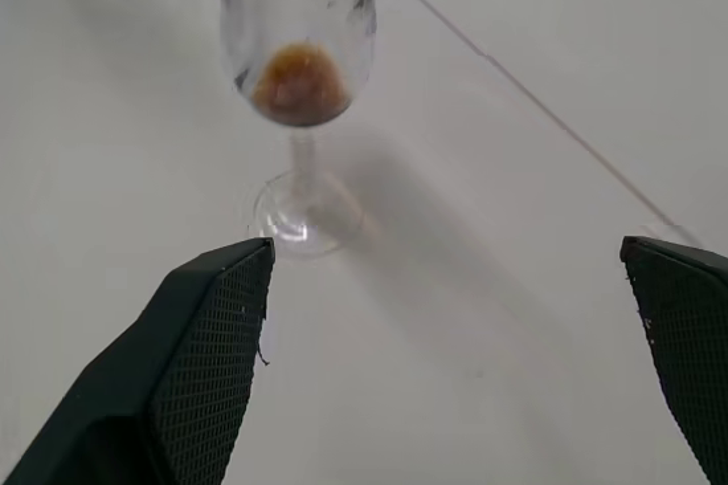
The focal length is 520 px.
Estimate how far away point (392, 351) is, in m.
0.28
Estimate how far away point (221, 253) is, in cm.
8.6
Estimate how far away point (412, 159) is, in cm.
36.4
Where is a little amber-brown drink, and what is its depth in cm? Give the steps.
Pixel: (297, 88)
Opposite edges: (257, 108), (336, 69)
Span in the image = √((336 - 257)² + (108 - 69)²) = 88 px
Physical span ≈ 4.0 cm
Distance from the camera = focal length × physical span / span in the image = 520 × 4.0 / 88 = 23.6 cm
